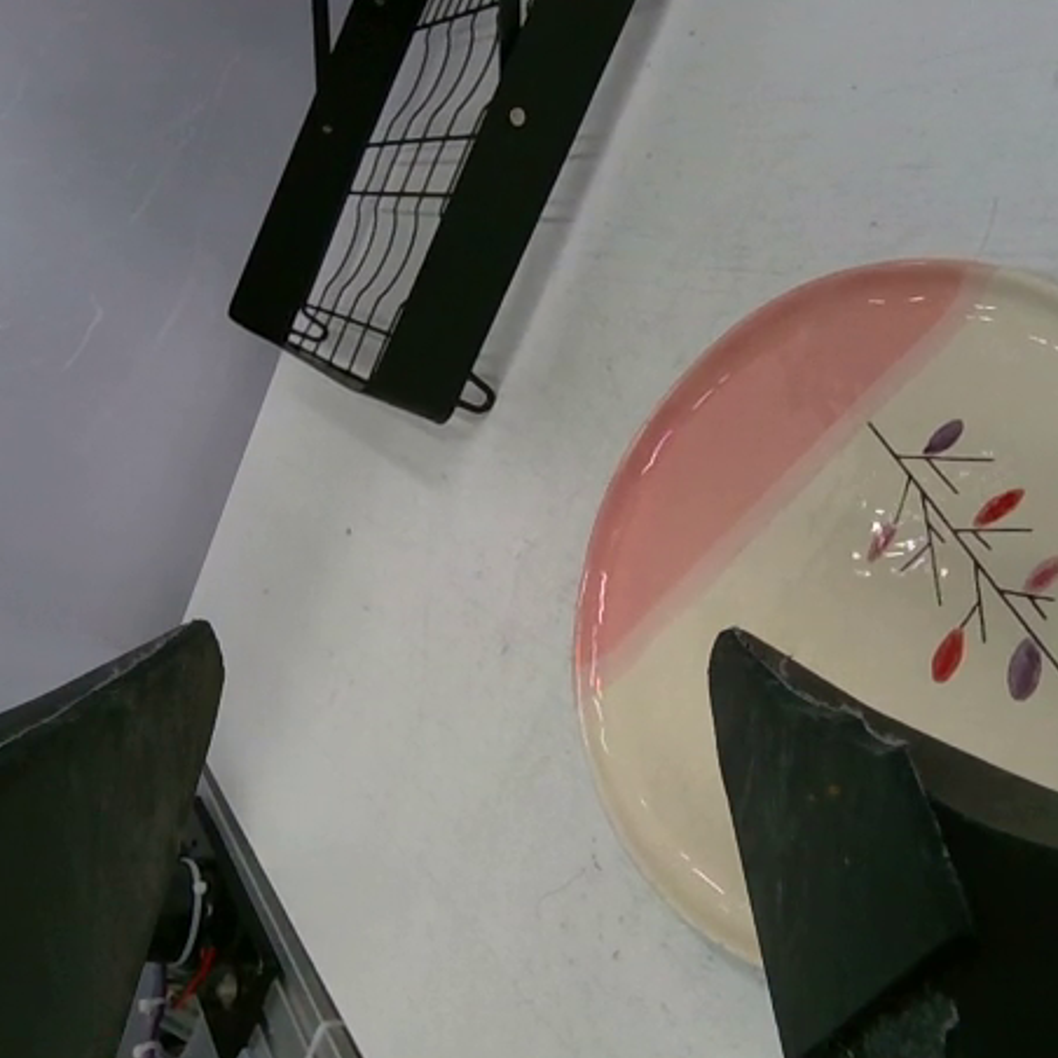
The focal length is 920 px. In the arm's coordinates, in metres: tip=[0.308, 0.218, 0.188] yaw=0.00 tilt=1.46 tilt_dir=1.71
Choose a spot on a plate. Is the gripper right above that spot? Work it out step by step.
Plate: pixel (925, 473)
Going straight down, the gripper lands at: (975, 803)
Gap right in the image ≈ 0.019 m (as if seen from straight overhead; perspective puts the point's pixel left of the landing spot)
Gap up in the image ≈ 0.085 m
Image right, in the arm's axes = (cos(yaw), sin(yaw)) = (cos(0.00), sin(0.00)) = (1.000, 0.000)
Image up, in the arm's axes = (-sin(yaw), cos(yaw)) = (0.000, 1.000)
Move = gap right × image right + gap up × image up = 0.019 × (1.000, 0.000) + 0.085 × (0.000, 1.000) = (0.019, 0.085) m
New position = tip + move = (0.308, 0.218) + (0.019, 0.085) = (0.327, 0.303) m
Length of the move = √(0.019² + 0.085²) = 0.087 m
Lined up (within 0.02 m)? 0.087 ≥ 0.02, so no
